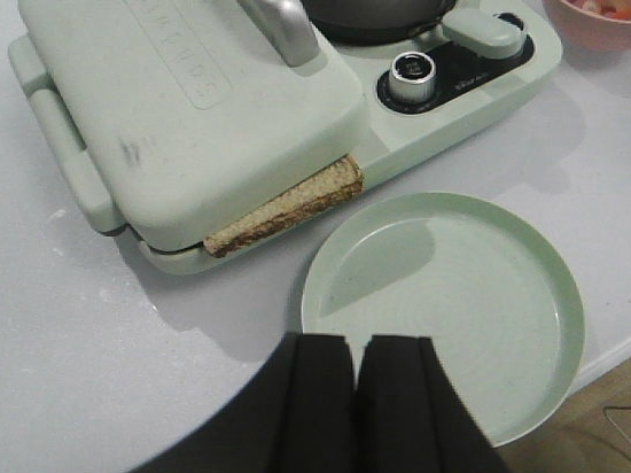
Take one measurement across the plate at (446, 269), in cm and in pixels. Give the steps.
Physical span ~ 18.2 cm
Opposite edges: (335, 231), (576, 372)
Apparent span = sqrt((576 - 335)**2 + (372 - 231)**2) = 279 px
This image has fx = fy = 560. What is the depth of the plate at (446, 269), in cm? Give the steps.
Depth = focal length * physical span / apparent span = 560 * 18.2 / 279 = 36.5 cm
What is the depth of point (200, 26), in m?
0.371
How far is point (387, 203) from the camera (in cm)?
40.8
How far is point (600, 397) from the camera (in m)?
1.152
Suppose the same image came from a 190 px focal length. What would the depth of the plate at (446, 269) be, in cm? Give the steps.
Depth = focal length * physical span / apparent span = 190 * 18.2 / 279 = 12.4 cm
